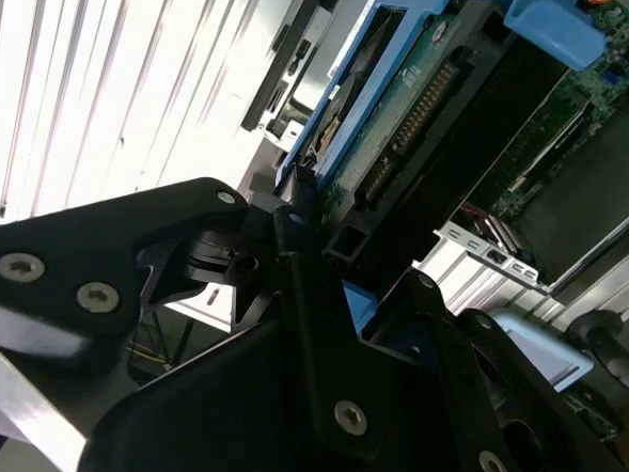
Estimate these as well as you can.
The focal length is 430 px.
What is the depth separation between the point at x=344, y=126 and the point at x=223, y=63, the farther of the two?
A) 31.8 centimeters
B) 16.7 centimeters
A)
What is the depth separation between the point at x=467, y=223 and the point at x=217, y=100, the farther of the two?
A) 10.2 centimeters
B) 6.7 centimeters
A)
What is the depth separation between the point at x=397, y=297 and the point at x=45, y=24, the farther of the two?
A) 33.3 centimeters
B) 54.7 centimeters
A)
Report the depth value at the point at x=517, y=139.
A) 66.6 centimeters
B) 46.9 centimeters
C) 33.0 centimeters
B)
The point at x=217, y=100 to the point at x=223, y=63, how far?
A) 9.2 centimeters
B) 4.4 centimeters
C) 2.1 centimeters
B)
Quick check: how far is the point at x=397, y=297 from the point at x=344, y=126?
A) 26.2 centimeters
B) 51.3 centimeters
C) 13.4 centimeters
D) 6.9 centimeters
D)
